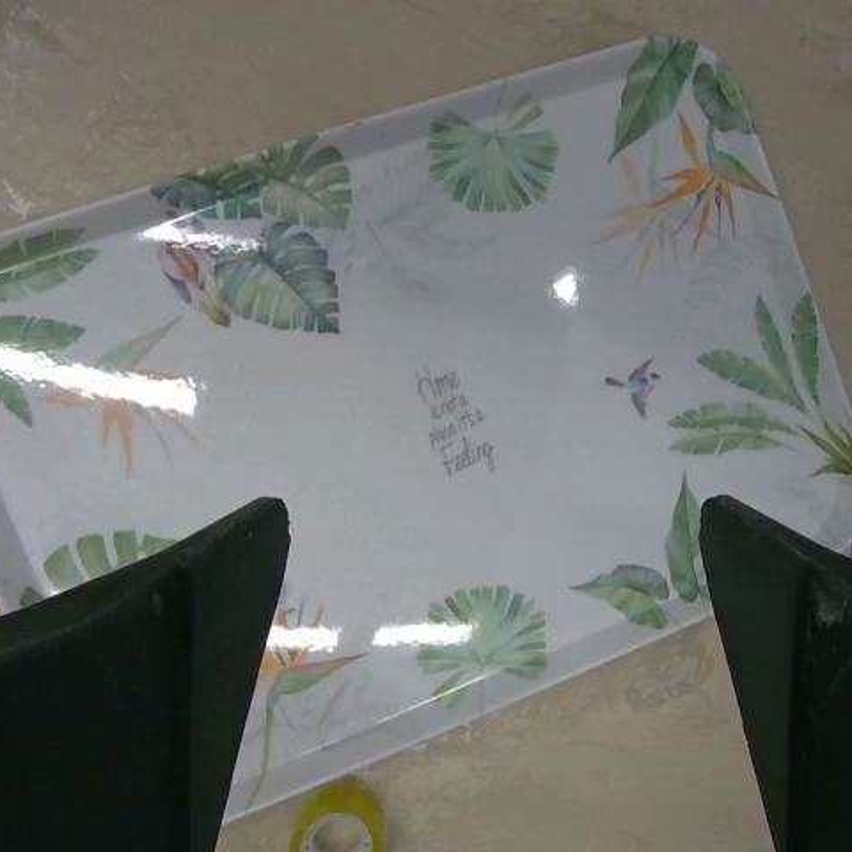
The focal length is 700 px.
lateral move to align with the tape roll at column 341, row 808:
3 in left
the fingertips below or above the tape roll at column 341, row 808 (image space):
above
